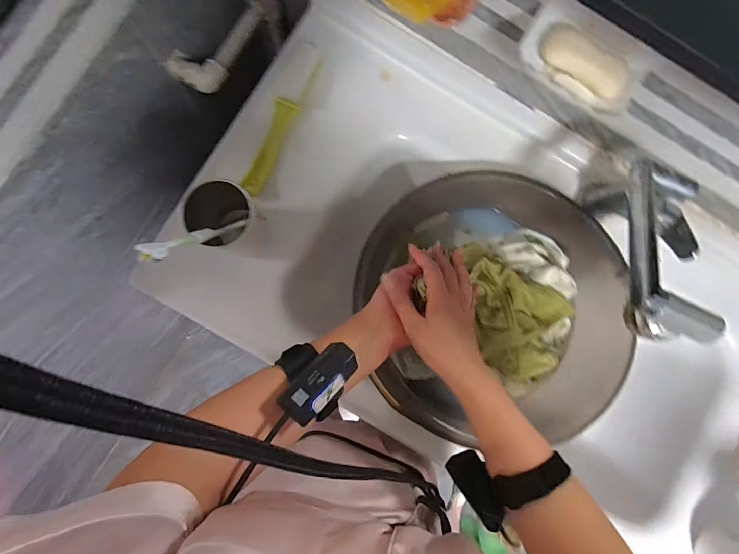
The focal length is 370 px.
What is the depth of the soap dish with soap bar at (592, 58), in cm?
38.9
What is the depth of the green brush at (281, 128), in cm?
52.8
